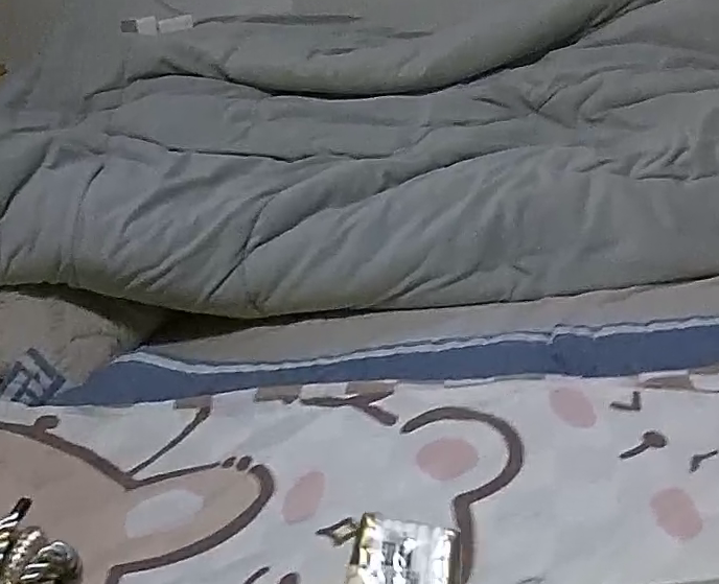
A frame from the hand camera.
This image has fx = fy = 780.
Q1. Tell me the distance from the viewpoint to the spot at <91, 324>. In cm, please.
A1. Somewhere near 83.7 centimetres.

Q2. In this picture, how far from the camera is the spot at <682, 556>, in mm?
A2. Roughly 418 millimetres.

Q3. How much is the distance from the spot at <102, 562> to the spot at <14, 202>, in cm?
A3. I get 44.5 centimetres.

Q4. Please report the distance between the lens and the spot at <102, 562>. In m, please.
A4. 0.532 metres or so.

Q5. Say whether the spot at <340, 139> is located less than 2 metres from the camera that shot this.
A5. Yep

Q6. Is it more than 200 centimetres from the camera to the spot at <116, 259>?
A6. Nope

